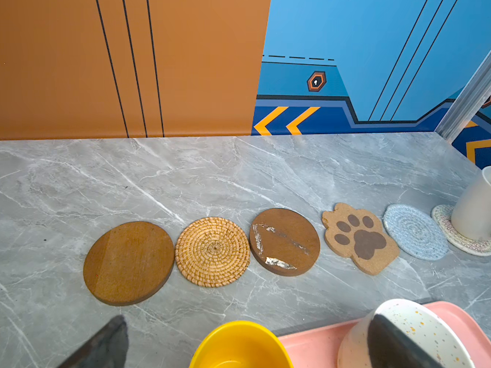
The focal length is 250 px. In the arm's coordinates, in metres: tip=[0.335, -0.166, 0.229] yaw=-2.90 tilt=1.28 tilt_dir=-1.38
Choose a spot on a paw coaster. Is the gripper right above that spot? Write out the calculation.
Paw coaster: pixel (357, 238)
Spot straight below the gripper: below the image
Offset right in the image ≈ 0.215 m
Offset up in the image ≈ 0.207 m
Image right, in the arm's axes = (cos(yaw), sin(yaw)) = (cos(-2.90), sin(-2.90)) = (-0.971, -0.239)
Image up, in the arm's axes = (-sin(yaw), cos(yaw)) = (0.239, -0.971)
Move = offset right · image right + offset up · image up = 0.215 · (-0.971, -0.239) + 0.207 · (0.239, -0.971) = (-0.159, -0.252) m
Goal = tip + move = (0.335, -0.166) + (-0.159, -0.252) = (0.176, -0.418) m
Distance to move = √((-0.159)² + (-0.252)²) = 0.298 m
Lined up (within 0.02 m)? 0.298 ≥ 0.02, so no
